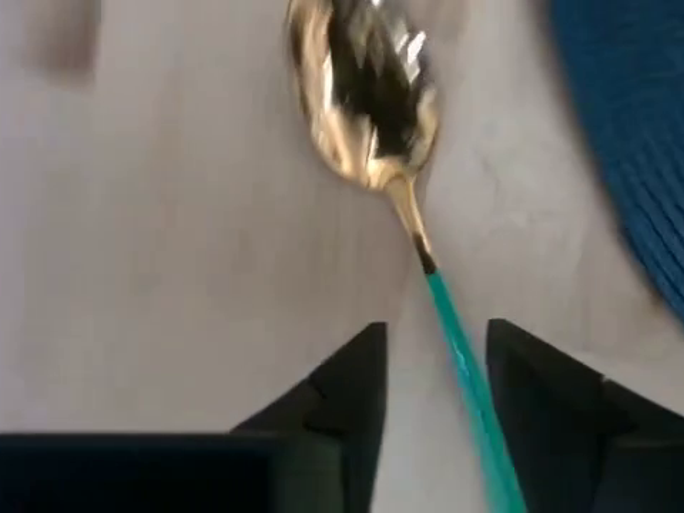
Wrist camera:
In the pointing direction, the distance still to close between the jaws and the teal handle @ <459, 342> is 21 mm.
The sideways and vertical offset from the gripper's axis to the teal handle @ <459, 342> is 9 mm right and 14 mm down.
